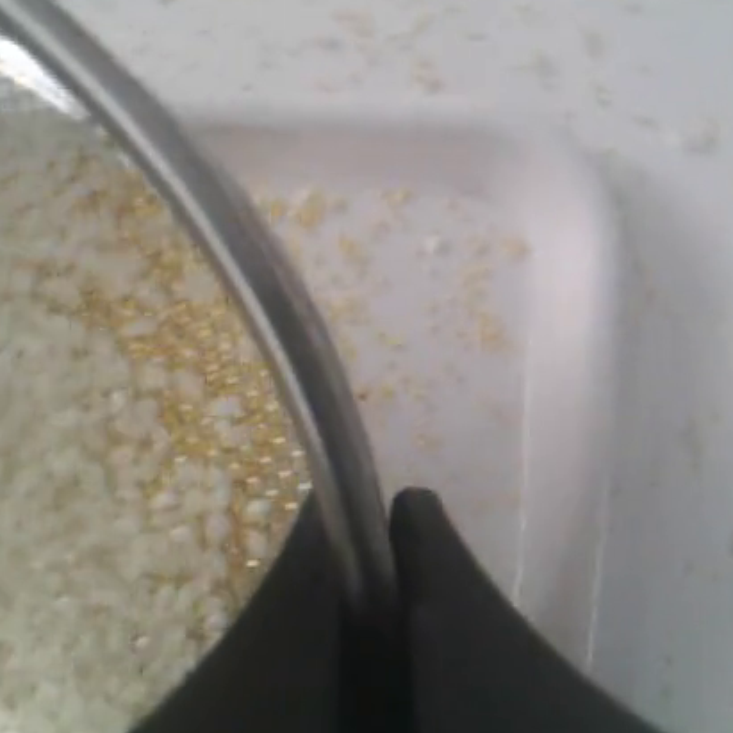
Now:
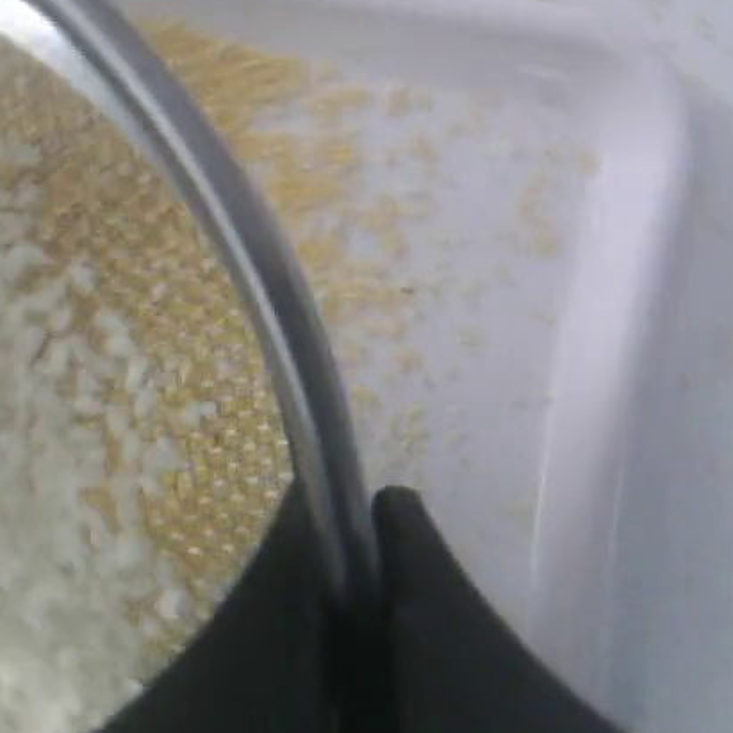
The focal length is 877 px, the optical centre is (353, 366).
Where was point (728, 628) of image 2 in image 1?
[715, 725]
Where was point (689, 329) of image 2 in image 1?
[676, 409]
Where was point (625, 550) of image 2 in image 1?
[608, 644]
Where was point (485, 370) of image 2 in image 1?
[463, 450]
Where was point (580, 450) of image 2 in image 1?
[562, 537]
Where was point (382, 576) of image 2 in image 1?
on the gripper
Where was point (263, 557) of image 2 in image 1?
on the gripper
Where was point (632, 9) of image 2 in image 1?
[620, 74]
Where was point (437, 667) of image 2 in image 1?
on the gripper
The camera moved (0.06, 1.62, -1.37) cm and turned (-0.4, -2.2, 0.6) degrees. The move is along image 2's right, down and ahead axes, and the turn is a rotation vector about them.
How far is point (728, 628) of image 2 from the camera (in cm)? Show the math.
Match in image 1: (715, 725)
Lens distortion: small
Without the rotation = (715, 725) rotated by (0.4, 2.2, -0.6) degrees = (758, 720)
Parallax in y = 720 - 628 = 92 px
Pixels from centre = 720 - 366 = 354 px
Depth = (focal length * move down - pixels from centre * move ahead) / parallax = (877 * 1.62 - 354 * (-1.37)) / 92 = (1420.74 - (-484.98)) / 92 = 1905.72 / 92 = 20.7 cm
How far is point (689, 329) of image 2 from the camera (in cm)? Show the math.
Match in image 1: (676, 409)
Lens distortion: small
Without the rotation = (676, 409) rotated by (0.4, 2.2, -0.6) degrees = (715, 400)
Parallax in y = 400 - 329 = 71 px
Pixels from centre = 400 - 366 = 34 px
Depth = (focal length * move down - pixels from centre * move ahead) / parallax = (877 * 1.62 - 34 * (-1.37)) / 71 = (1420.74 - (-46.58)) / 71 = 1467.32 / 71 = 20.7 cm
